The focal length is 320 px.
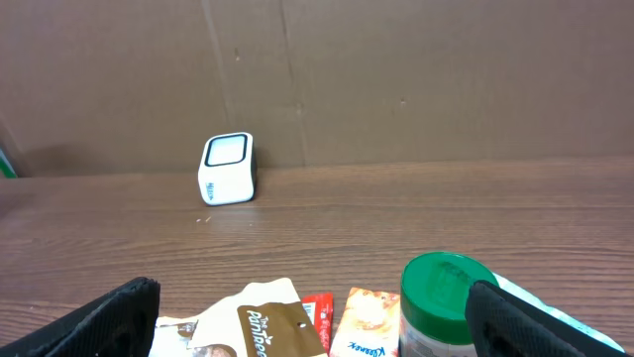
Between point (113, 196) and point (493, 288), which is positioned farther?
point (113, 196)

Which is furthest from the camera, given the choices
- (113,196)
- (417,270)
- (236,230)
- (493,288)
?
(113,196)

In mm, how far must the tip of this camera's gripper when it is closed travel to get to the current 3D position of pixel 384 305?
211

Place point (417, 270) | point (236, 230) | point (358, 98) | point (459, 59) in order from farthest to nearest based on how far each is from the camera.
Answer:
point (358, 98), point (459, 59), point (236, 230), point (417, 270)

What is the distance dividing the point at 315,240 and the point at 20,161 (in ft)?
2.921

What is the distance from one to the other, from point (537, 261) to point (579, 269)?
0.035 metres

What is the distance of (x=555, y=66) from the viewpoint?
1.596 feet

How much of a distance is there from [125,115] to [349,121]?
49.3 centimetres

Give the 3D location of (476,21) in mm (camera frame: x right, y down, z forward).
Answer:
(246, -236, 482)

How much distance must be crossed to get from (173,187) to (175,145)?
0.117 m

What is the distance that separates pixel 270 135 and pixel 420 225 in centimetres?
34.9

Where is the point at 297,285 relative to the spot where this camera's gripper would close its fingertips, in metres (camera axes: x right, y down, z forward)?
(-0.018, 0.084, 0.261)

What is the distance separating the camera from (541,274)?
32.2 cm

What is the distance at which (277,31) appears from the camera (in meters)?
0.551

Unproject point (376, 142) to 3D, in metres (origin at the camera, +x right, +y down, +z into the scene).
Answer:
(0.117, -0.065, 0.601)

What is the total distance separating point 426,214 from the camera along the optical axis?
44.4 cm

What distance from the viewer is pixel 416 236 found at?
404 millimetres

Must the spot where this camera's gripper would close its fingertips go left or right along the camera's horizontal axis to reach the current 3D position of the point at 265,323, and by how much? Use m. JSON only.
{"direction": "left", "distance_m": 0.043}

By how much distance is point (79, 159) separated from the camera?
0.792m

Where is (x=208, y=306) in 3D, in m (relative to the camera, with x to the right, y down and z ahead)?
(-0.113, 0.138, 0.342)

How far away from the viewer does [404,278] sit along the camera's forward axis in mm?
231

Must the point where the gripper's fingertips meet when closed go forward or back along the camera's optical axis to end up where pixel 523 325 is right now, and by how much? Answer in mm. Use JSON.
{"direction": "back", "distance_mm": 25}

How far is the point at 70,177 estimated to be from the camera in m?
0.782

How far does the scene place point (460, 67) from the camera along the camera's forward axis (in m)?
0.515

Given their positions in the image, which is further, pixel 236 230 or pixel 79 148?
pixel 79 148

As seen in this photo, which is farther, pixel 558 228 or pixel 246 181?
pixel 246 181

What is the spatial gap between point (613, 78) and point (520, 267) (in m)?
0.363
